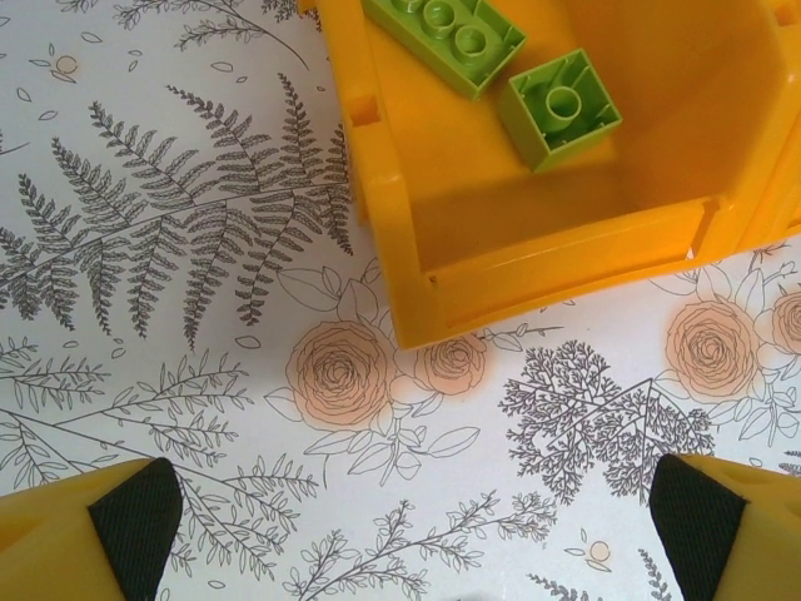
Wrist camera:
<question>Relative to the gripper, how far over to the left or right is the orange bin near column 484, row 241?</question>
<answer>right by 0.029 m</answer>
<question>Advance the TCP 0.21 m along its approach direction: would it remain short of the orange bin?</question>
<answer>no</answer>
